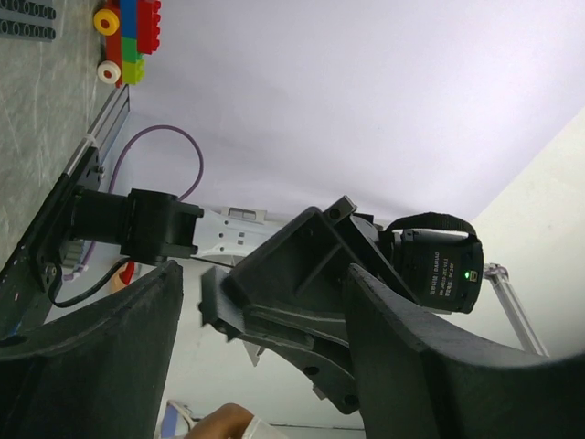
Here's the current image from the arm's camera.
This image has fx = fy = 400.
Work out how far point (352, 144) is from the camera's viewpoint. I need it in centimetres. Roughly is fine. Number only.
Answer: 80
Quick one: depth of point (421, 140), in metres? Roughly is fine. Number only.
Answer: 0.81
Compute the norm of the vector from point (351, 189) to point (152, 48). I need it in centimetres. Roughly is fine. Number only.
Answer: 52
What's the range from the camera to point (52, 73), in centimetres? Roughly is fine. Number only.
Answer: 38
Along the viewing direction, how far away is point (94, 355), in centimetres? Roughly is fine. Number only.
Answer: 8
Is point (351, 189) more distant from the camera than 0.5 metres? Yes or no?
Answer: yes
